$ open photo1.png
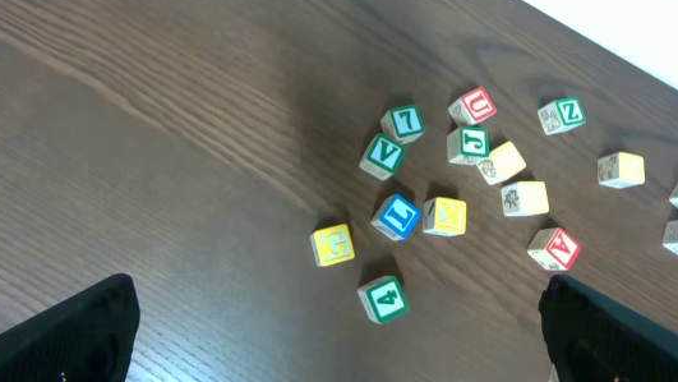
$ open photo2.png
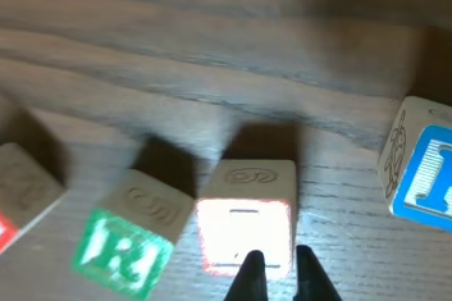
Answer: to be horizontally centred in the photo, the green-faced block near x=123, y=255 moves right.
